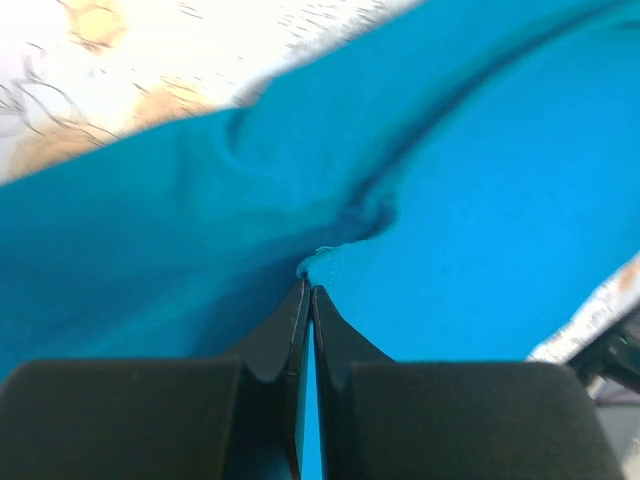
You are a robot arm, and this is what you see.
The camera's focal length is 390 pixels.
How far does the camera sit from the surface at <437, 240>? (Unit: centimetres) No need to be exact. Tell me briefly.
The surface at <437, 240> appears at a camera distance of 25 centimetres.

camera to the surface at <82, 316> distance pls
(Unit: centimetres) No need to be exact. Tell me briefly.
In this image, the depth of the surface at <82, 316> is roughly 15 centimetres.

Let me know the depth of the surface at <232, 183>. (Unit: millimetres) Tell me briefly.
The surface at <232, 183> has a depth from the camera of 163 millimetres.

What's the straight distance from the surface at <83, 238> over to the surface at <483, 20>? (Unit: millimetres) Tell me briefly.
The real-world distance between the surface at <83, 238> and the surface at <483, 20> is approximately 217 millimetres.

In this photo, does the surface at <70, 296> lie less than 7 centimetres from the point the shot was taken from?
no

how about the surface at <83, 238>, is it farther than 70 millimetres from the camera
yes

